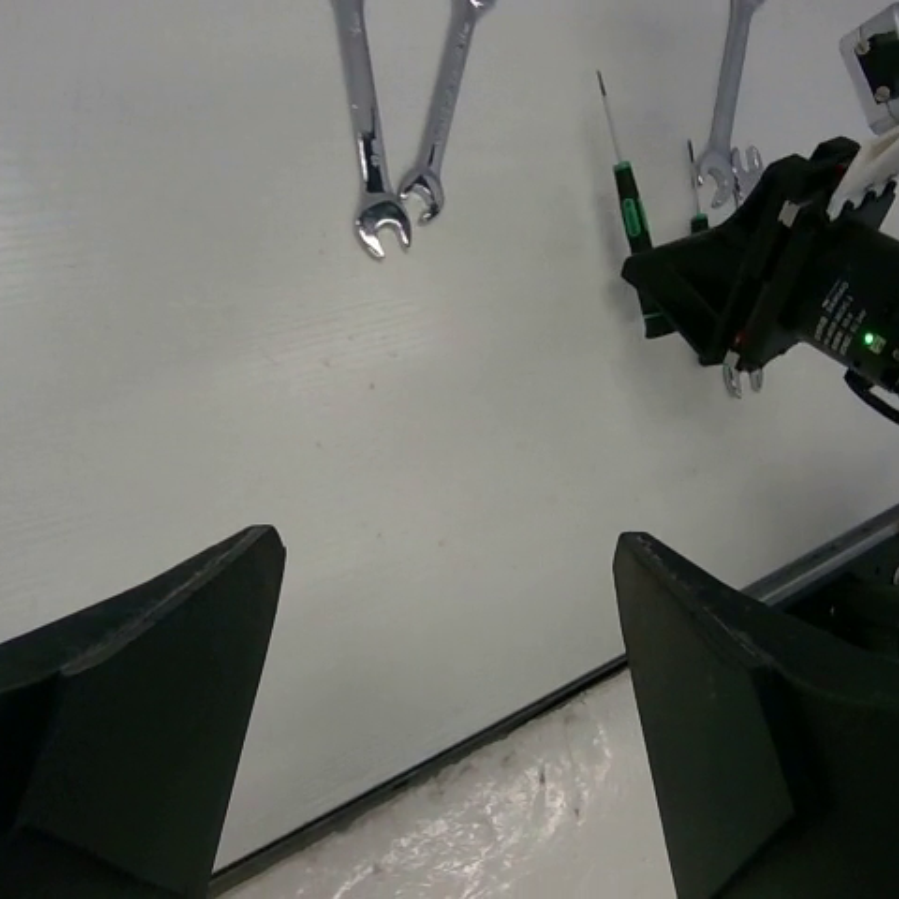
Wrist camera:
From the camera's perspective, if the gripper moves sideways to knock the long silver wrench at (714,167) aside, is the gripper side closest to the long silver wrench at (714,167) its left or right?
Right
Would the screwdriver at (639,238) have to move rightward in the picture to reach its centre?
No
